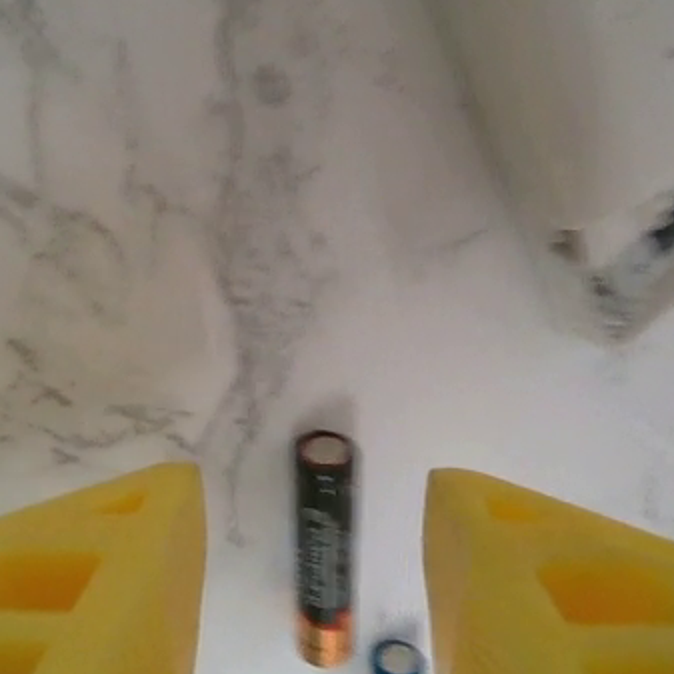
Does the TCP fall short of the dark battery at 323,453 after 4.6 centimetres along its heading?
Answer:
No
